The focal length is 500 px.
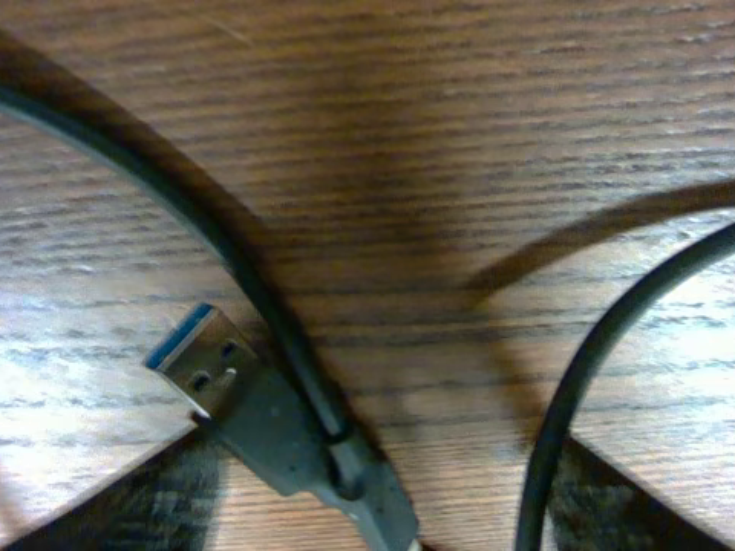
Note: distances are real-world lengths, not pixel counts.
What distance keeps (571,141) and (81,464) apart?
0.359ft

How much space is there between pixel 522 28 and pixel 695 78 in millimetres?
26

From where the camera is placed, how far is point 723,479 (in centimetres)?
10.3

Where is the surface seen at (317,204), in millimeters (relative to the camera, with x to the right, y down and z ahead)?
(-7, -11, 76)

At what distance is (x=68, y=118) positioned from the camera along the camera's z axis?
6.9 centimetres

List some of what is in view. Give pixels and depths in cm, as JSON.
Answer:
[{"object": "silver plug", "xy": [202, 355], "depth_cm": 8.2}]

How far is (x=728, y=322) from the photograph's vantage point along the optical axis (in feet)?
0.28

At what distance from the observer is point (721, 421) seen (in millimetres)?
95

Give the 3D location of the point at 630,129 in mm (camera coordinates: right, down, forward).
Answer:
(38, -21, 69)

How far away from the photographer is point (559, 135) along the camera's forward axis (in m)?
0.07

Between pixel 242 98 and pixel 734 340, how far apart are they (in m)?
0.09

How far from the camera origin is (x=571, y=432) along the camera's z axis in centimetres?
9.6

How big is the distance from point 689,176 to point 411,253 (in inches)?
1.72

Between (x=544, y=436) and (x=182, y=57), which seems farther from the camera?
(x=544, y=436)

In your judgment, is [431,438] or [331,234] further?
[431,438]

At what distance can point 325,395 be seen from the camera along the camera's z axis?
8.8 centimetres

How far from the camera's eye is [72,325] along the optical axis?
0.09 m
